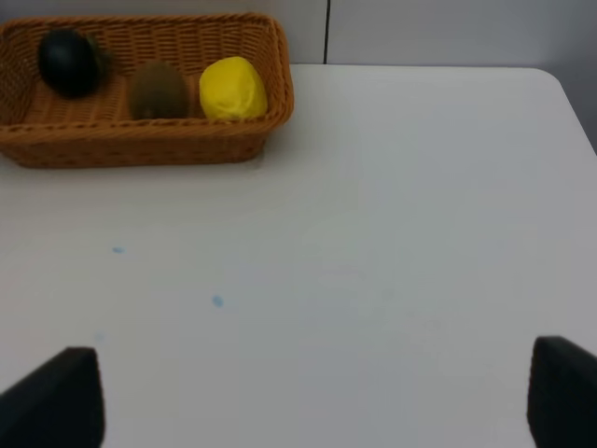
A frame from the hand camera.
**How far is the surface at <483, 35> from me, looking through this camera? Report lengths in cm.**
around 57.6 cm

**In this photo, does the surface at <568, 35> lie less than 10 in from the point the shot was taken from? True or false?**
false

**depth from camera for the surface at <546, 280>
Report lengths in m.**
around 0.418 m

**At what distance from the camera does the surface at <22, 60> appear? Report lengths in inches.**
around 20.8 in

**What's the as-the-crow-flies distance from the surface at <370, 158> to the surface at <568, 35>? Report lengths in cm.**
around 25.9 cm

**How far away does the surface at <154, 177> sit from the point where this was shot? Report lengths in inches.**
around 19.0 in

